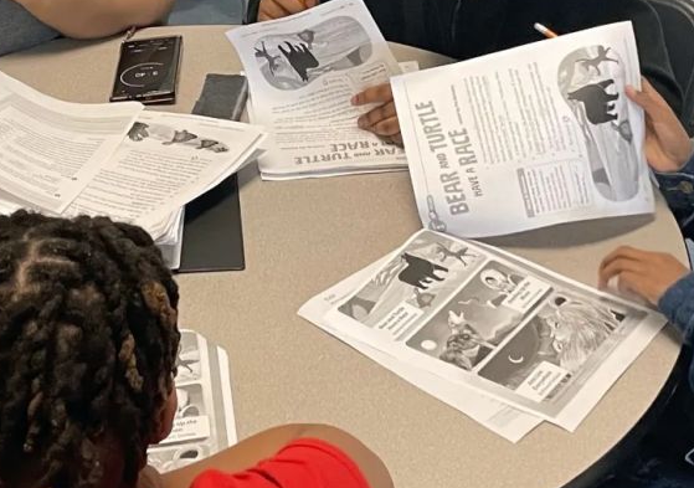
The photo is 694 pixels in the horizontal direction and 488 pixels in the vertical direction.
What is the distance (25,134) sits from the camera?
61.7 inches

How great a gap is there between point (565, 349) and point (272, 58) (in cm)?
64

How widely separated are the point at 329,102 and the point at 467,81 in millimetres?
261

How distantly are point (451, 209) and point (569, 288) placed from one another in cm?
16

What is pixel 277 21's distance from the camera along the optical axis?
1795 mm

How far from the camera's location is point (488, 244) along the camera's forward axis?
1.45 metres

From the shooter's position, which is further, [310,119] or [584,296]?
[310,119]

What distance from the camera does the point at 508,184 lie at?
144 centimetres

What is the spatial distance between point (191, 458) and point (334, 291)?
26cm

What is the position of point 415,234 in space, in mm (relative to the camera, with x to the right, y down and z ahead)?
(73, -11, 1458)

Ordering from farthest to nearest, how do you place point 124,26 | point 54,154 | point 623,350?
point 124,26, point 54,154, point 623,350

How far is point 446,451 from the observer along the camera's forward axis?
1.18m

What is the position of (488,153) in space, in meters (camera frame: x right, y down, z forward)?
(0.15, -0.10, 1.46)

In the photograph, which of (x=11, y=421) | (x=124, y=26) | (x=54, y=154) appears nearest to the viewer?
(x=11, y=421)

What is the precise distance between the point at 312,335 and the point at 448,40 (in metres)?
0.74

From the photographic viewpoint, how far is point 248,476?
0.98 m

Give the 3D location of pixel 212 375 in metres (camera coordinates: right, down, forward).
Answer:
(-0.12, 0.12, 1.26)

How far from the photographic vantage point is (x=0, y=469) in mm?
866

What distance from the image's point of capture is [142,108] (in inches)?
64.9

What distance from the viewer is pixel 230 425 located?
121cm

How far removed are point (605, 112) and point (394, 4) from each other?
60 cm

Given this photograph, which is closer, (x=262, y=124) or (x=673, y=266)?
(x=673, y=266)
